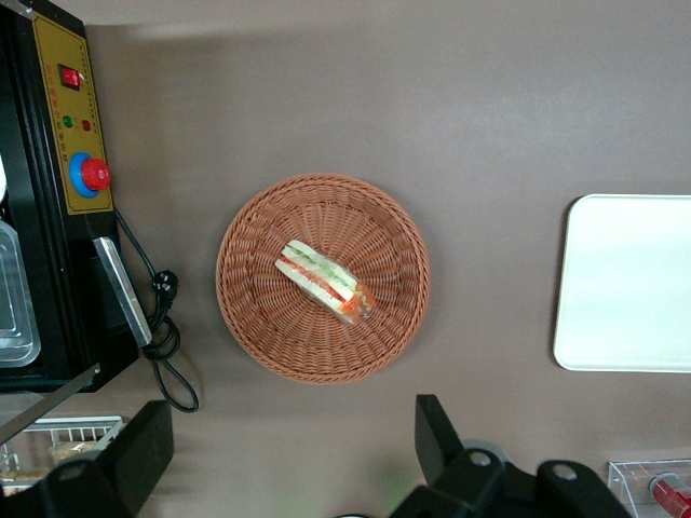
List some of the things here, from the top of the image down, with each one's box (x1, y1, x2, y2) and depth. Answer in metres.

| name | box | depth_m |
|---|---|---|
| black machine | [0, 0, 138, 393] | 0.502 |
| brown wicker basket | [216, 174, 430, 383] | 0.596 |
| white tray | [554, 194, 691, 372] | 0.617 |
| clear plastic container | [0, 220, 40, 368] | 0.525 |
| wrapped sandwich | [275, 240, 376, 324] | 0.523 |
| white wire basket | [0, 415, 124, 495] | 0.693 |
| clear acrylic box | [608, 460, 691, 518] | 0.670 |

